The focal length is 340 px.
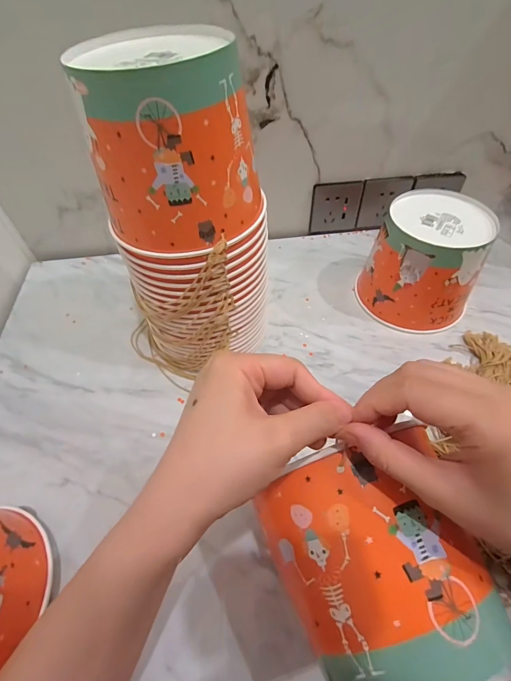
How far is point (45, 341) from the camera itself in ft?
1.614

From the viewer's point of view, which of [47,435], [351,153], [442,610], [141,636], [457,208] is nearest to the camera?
[442,610]

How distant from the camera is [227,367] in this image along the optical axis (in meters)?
0.189

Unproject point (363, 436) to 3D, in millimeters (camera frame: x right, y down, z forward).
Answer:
(64, 57, 203)

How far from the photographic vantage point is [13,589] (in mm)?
274

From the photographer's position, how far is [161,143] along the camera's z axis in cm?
24.8

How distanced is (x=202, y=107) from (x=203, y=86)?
12 millimetres

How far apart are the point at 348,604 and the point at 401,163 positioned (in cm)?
59.6

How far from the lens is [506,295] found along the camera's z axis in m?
0.532

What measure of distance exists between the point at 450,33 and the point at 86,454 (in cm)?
68.8

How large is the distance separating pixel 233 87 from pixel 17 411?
436 millimetres

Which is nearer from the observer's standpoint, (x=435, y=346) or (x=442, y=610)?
(x=442, y=610)

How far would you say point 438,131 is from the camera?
52.8 centimetres

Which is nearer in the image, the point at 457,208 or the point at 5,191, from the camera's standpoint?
the point at 457,208

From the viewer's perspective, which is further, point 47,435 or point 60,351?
point 60,351

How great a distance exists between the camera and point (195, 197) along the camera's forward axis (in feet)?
0.919

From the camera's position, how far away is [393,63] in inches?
17.81

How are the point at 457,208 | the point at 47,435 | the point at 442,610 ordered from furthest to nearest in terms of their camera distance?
the point at 457,208 → the point at 47,435 → the point at 442,610

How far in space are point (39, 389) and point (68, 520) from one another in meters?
0.179

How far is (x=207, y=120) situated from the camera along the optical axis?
25.2 centimetres

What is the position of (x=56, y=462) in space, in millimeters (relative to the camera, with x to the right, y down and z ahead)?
(-228, 140, 393)

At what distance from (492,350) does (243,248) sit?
14.30 inches

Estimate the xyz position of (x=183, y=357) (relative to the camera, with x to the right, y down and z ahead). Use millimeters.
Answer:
(-95, 23, 448)
